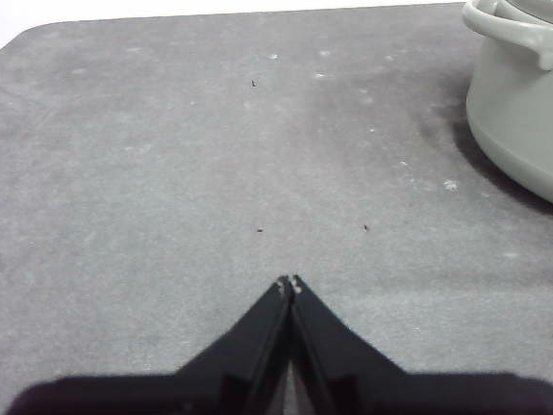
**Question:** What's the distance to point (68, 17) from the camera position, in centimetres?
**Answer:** Approximately 70.9 centimetres.

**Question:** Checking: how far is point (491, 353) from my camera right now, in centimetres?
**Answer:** Depth: 22.0 centimetres.

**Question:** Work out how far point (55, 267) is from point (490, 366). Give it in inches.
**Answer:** 10.1 inches

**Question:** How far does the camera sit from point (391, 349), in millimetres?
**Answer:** That's 225 millimetres.

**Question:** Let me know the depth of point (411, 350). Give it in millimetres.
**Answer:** 224 millimetres.

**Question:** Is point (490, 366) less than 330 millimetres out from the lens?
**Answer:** yep

